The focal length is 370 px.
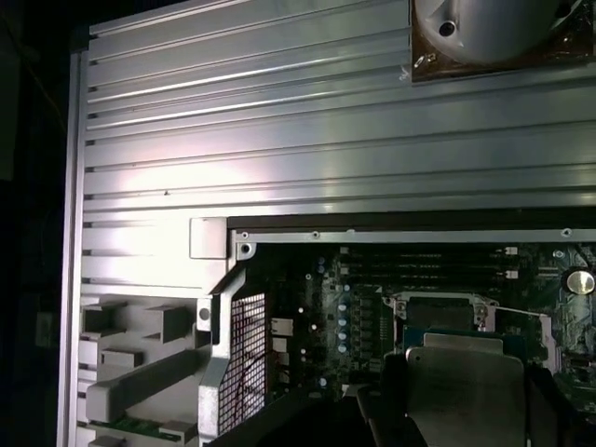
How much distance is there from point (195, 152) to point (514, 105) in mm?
326

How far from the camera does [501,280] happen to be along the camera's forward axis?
297mm

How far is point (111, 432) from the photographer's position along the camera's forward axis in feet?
1.424

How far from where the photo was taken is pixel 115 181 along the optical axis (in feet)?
1.526

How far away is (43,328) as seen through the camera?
1.505 metres

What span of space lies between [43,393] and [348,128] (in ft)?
5.699

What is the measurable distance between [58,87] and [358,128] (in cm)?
156.7

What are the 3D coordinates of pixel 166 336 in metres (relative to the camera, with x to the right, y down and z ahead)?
(-0.136, 0.111, 0.385)

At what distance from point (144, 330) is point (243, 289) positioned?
23.7 cm

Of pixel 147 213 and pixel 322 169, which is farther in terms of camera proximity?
pixel 147 213

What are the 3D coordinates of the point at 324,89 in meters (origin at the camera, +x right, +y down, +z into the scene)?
(0.029, -0.144, 0.378)

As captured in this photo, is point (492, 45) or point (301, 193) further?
point (301, 193)

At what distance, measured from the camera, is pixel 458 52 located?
12.43 inches

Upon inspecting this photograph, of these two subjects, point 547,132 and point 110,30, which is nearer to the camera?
point 547,132

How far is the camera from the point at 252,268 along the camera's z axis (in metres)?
0.257

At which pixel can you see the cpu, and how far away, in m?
(466, 386), 0.146 m

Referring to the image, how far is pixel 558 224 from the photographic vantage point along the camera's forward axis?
0.572 feet

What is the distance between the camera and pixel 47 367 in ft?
4.863
